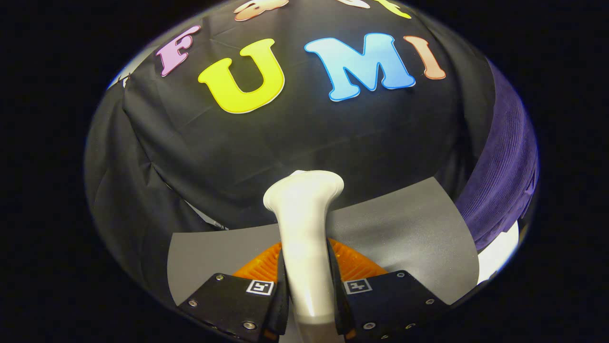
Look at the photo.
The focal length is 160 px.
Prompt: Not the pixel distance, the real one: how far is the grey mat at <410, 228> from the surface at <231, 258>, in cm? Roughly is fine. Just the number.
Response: 22

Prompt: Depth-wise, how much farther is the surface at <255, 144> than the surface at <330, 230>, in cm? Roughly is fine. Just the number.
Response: 44

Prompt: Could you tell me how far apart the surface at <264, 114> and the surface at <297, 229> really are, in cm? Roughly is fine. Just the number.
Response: 53

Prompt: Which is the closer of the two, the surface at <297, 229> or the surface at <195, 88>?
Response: surface at <297, 229>

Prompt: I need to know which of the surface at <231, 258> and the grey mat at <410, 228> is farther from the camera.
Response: surface at <231, 258>

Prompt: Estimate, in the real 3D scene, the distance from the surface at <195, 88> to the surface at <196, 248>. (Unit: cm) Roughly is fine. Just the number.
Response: 60

